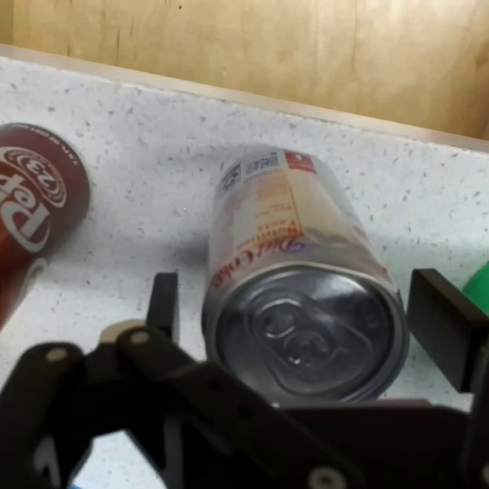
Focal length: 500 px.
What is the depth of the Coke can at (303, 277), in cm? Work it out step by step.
Real size ≈ 5.4 cm
Endpoints: (207, 269), (395, 286)
Apparent size = √((395 - 207)² + (286 - 269)²) = 189 px
Depth = focal length · real size / apparent size = 500 · 5.4 / 189 = 14.3 cm
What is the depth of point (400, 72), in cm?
34.4
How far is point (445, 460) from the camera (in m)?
0.084
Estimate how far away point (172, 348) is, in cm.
11.4
